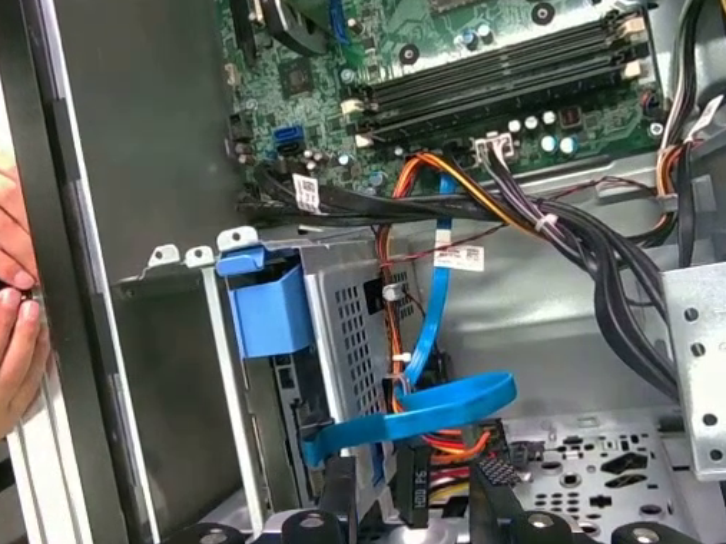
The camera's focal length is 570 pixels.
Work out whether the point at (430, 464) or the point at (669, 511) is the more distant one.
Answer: The point at (669, 511), by depth.
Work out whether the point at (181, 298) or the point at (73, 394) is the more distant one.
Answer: The point at (181, 298), by depth.
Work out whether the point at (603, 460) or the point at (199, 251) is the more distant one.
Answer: The point at (603, 460), by depth.
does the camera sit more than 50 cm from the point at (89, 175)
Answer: nope
